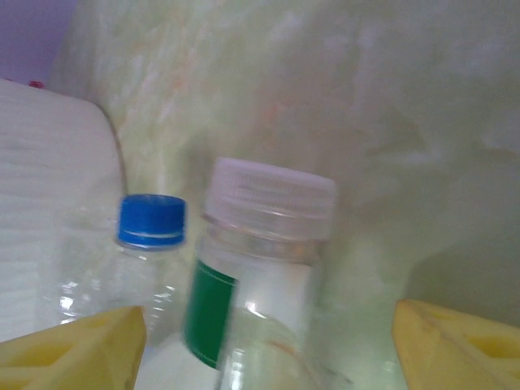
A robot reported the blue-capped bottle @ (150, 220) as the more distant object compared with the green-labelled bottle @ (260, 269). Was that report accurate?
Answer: yes
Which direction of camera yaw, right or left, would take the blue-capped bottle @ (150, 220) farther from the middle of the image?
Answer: right
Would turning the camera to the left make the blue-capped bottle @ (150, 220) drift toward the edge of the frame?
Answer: no
